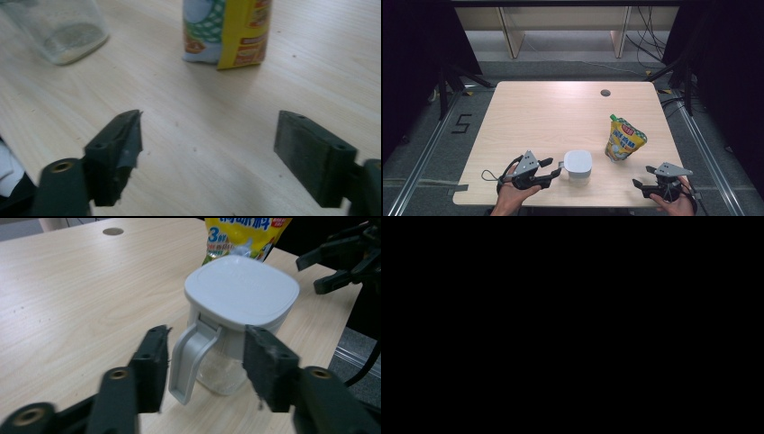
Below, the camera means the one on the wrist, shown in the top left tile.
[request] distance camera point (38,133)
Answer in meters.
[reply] I'd estimate 0.159 m.
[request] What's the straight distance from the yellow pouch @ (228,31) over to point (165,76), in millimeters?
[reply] My estimate is 73 mm.
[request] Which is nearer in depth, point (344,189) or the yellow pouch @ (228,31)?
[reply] Pretty sure it's point (344,189).
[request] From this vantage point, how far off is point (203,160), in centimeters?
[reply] Approximately 13.5 cm.
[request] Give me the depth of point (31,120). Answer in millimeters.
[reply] Its depth is about 167 mm.
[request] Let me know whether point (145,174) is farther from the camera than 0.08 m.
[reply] Yes
